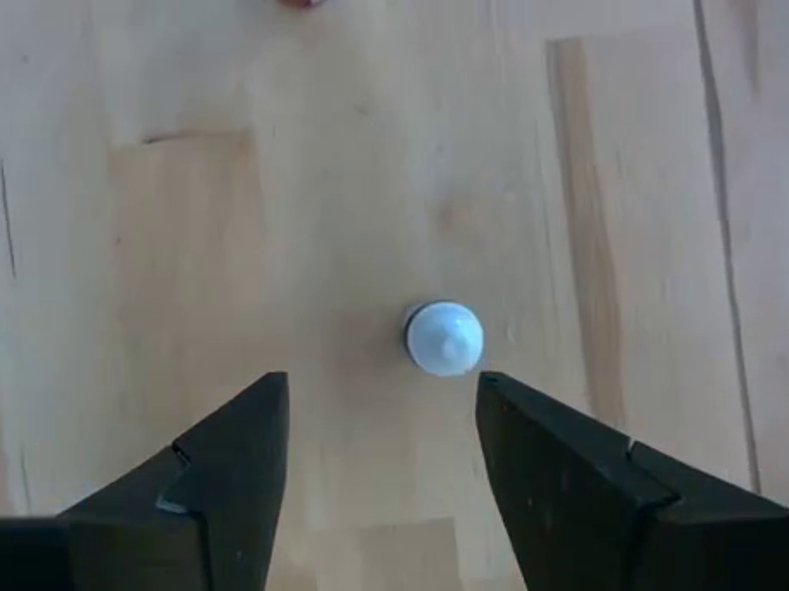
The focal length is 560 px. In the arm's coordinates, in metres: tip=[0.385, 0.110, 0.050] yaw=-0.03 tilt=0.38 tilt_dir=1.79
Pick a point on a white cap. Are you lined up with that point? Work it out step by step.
White cap: at (445, 338)
Where the gripper would land: (397, 369)
Gap right in the picture ~ 0.012 m
Gap up in the picture ~ 0.011 m
Picture right, in the arm's axes = (cos(yaw), sin(yaw)) = (cos(-0.03), sin(-0.03)) = (1.000, -0.030)
Picture up, in the arm's axes = (-sin(yaw), cos(yaw)) = (0.030, 1.000)
Move = gap right * picture right + gap up * picture up = 0.012 * (1.000, -0.030) + 0.011 * (0.030, 1.000) = (0.012, 0.011) m
Goal = tip + move = (0.385, 0.110) + (0.012, 0.011) = (0.397, 0.121) m
Length of the move = sqrt(0.012**2 + 0.011**2) = 0.016 m
Lined up (within 0.02 m)? 0.016 < 0.02, so yes
